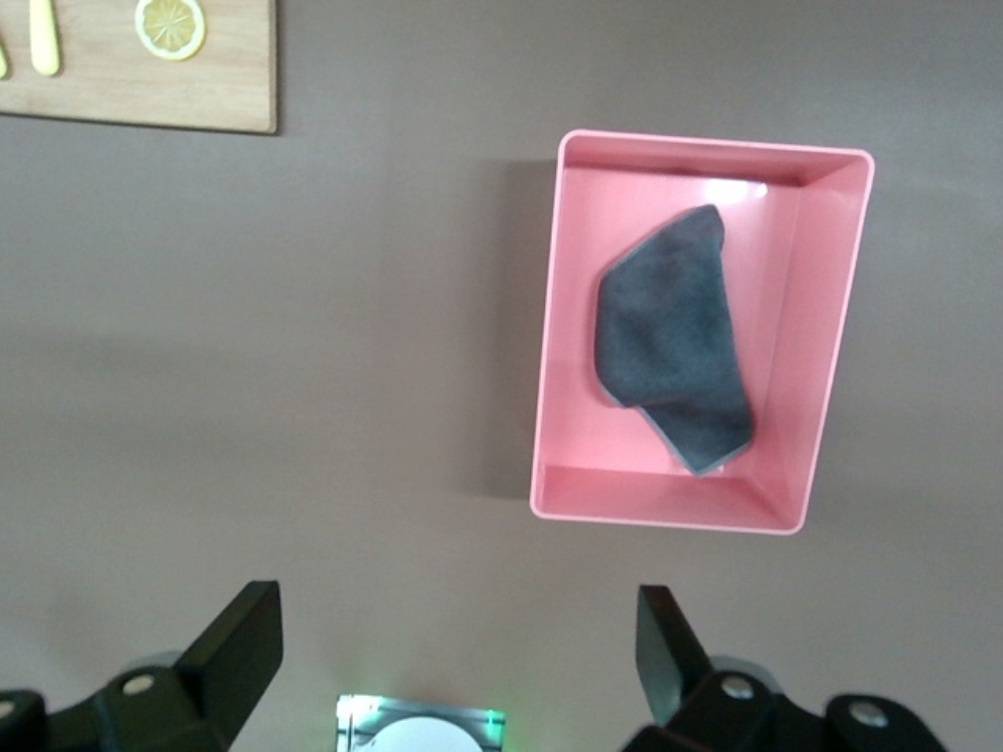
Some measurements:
Q1. the grey cloth how wide
Report lengths in cm.
A1. around 12.9 centimetres

Q2. Determine the length of the grey cloth. Report lengths in cm.
A2. around 22.9 centimetres

Q3. Please determine how far apart the pink bin @ (792, 202) and the grey cloth @ (666, 364) are. Report lengths in cm.
A3. around 19.0 centimetres

